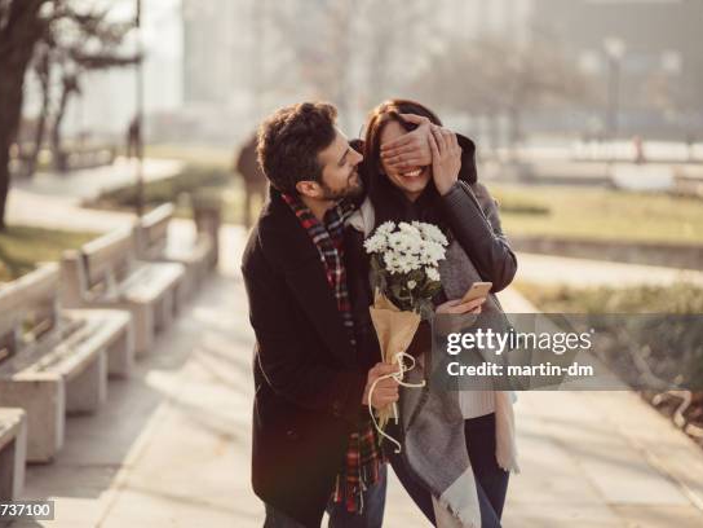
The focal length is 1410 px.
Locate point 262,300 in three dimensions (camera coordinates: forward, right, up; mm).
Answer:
(3617, -227, -94)

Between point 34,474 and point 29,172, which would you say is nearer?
point 34,474

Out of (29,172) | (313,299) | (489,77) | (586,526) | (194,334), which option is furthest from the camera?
(489,77)

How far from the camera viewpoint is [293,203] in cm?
361

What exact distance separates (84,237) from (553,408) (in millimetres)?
12355

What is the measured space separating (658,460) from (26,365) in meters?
3.19

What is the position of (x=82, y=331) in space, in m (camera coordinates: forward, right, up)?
(8.32, -1.58, -0.40)

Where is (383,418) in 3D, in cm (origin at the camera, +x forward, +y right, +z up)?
(363, 8, -40)

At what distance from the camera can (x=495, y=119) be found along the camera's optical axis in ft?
230

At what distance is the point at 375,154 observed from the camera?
3.66m

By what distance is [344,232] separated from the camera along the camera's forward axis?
3.69 metres

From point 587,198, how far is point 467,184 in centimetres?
2955

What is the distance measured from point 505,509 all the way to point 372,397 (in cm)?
264

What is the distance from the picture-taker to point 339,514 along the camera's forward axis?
3.91 meters

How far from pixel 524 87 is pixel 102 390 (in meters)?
57.2

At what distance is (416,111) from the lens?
3.64 meters

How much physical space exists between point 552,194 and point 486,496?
103 ft

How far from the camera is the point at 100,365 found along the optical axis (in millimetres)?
7939

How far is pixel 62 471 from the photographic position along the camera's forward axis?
259 inches

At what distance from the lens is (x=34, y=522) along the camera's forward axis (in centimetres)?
562

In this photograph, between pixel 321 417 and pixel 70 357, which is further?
pixel 70 357

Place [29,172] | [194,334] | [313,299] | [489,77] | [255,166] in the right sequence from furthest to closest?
1. [489,77]
2. [29,172]
3. [255,166]
4. [194,334]
5. [313,299]

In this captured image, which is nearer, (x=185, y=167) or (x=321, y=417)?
(x=321, y=417)
